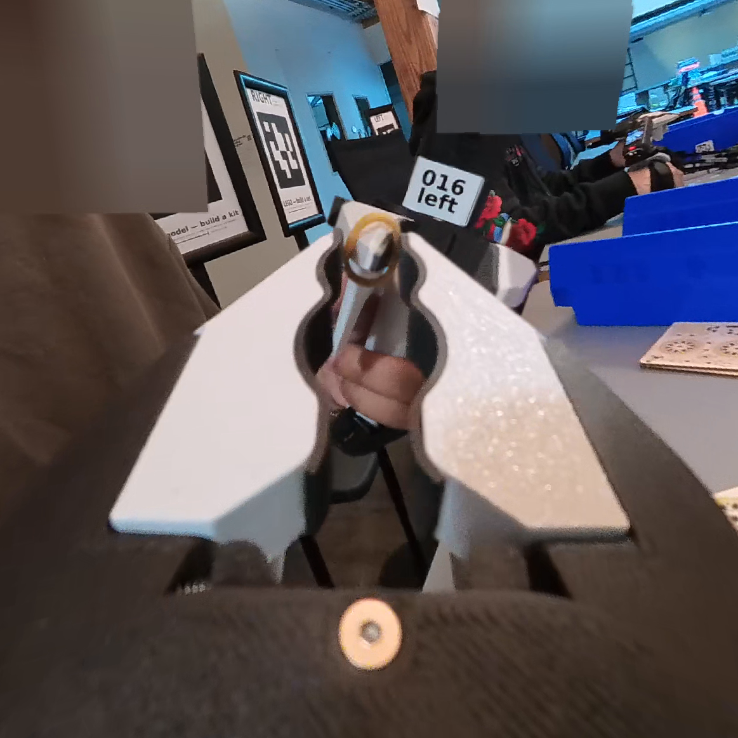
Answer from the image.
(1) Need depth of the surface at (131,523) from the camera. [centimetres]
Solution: 6.8 cm
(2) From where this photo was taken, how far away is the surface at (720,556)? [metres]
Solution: 0.065 m
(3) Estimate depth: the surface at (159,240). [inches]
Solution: 13.4 in
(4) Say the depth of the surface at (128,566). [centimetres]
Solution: 6.4 cm
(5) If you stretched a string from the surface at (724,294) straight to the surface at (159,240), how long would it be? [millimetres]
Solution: 483 mm
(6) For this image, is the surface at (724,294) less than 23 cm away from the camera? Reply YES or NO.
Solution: NO
